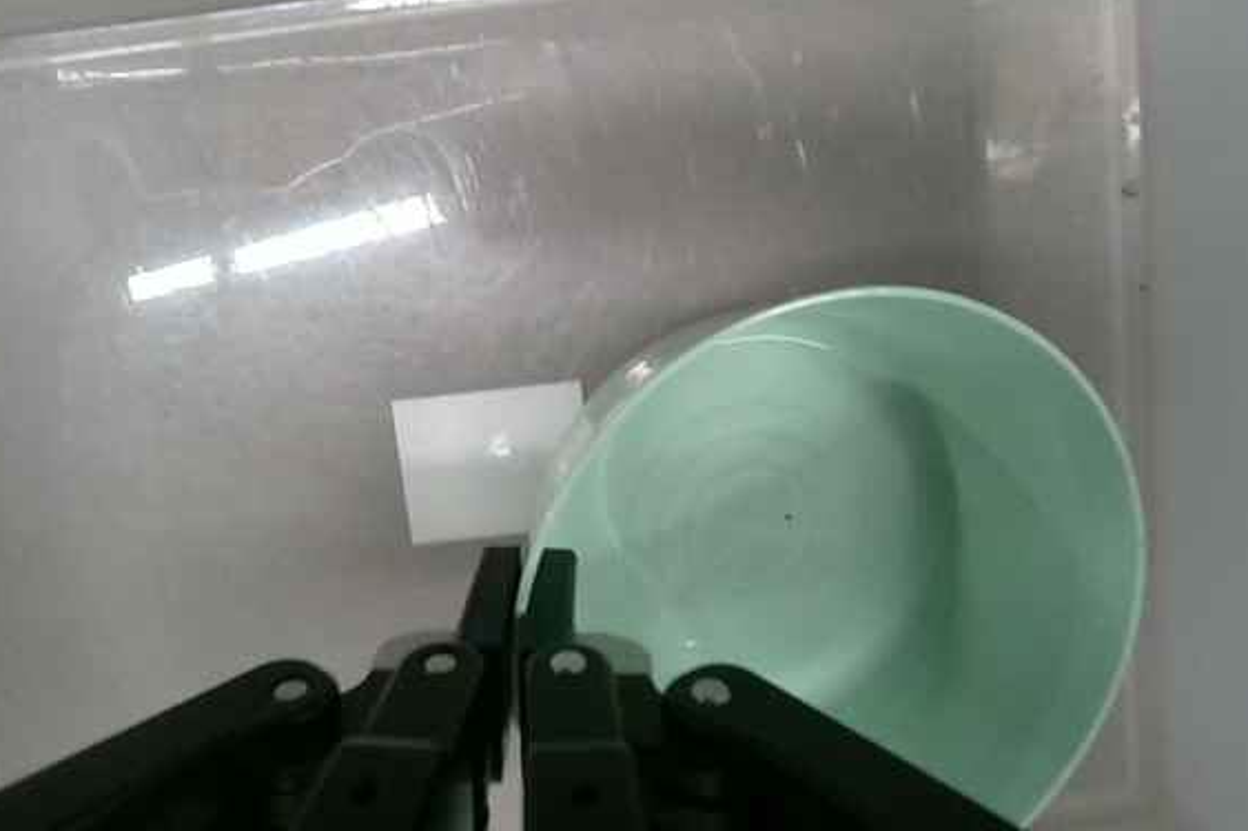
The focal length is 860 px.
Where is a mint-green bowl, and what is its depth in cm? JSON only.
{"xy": [861, 544], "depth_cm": 19.4}
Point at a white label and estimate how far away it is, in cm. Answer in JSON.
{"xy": [484, 459], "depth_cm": 20.5}
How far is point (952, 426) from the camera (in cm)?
18.1
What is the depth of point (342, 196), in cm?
19.6
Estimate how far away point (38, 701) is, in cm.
21.5
